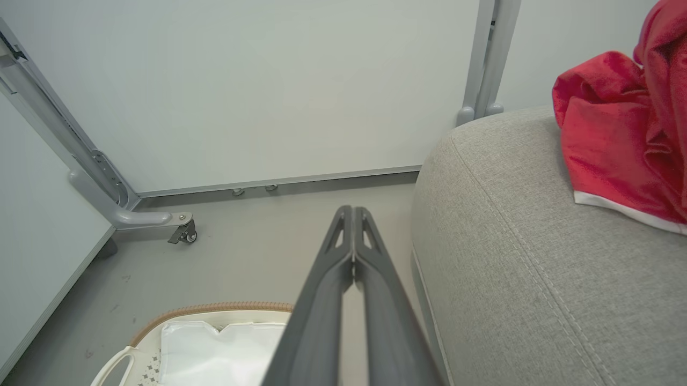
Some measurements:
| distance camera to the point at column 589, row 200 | 21.3cm |
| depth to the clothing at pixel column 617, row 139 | 20.3cm |
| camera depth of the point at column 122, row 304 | 59.2cm |
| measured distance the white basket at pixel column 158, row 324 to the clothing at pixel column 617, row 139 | 59.4cm |
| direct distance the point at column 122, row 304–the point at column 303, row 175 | 53.2cm |
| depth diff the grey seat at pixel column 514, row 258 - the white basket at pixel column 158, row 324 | -16.9cm |
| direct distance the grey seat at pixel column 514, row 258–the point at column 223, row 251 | 65.3cm |
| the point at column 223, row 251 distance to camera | 67.7cm |
